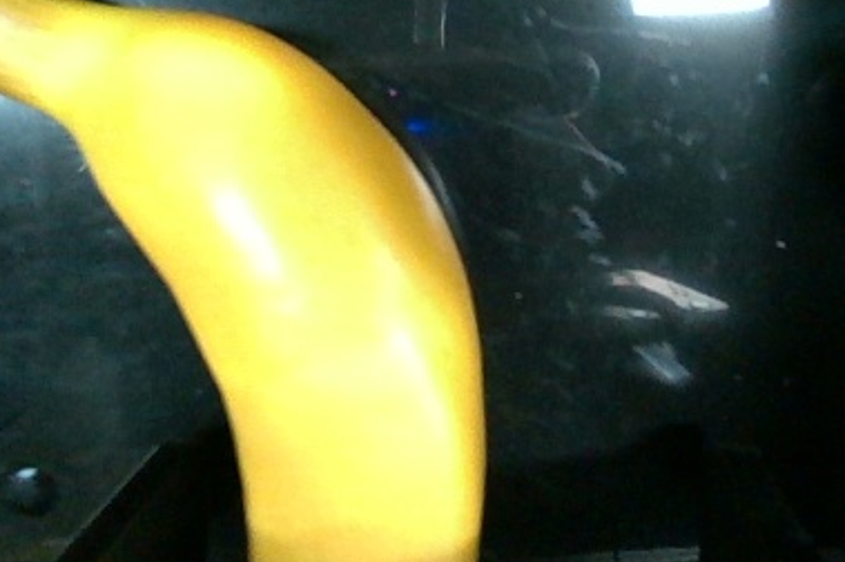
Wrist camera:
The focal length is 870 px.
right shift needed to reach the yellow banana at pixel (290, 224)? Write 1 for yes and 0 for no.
0
